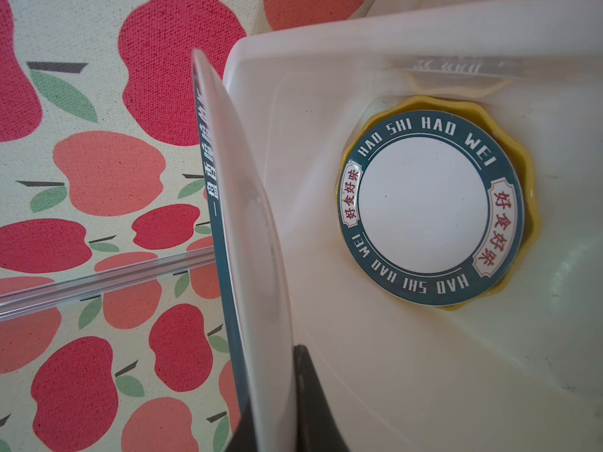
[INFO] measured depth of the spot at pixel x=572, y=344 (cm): 21
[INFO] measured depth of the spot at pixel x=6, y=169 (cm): 28
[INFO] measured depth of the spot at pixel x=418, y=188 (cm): 26
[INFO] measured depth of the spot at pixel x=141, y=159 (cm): 35
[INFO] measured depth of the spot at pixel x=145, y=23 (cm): 22
